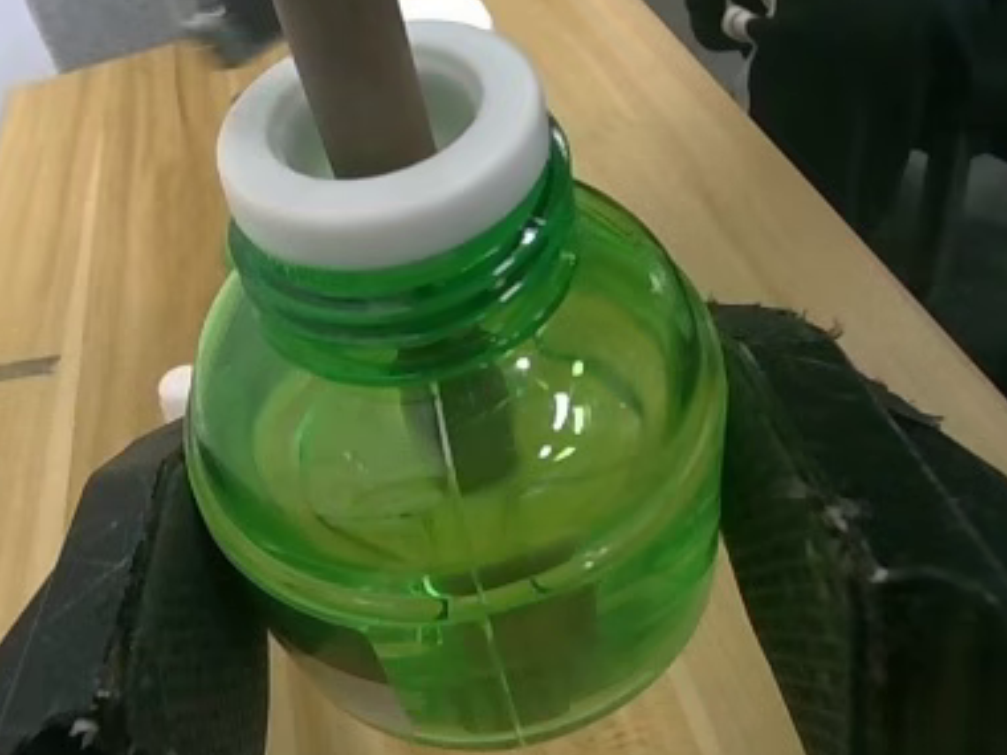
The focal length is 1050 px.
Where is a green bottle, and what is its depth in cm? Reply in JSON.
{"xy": [459, 396], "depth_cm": 7.3}
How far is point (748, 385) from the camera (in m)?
0.08
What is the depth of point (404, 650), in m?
0.08
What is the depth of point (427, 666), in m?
0.08
